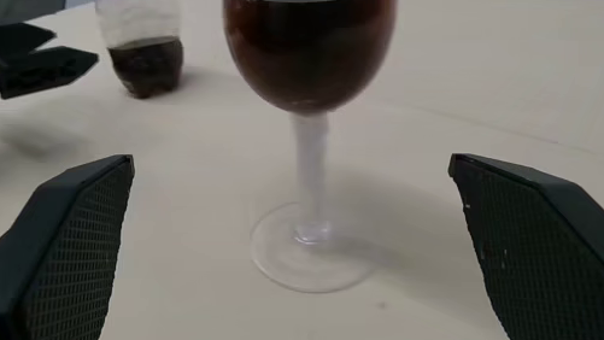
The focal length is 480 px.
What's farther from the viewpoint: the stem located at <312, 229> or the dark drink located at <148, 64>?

The dark drink.

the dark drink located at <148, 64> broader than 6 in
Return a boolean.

False

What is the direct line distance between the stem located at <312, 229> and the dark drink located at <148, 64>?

~0.225 m.

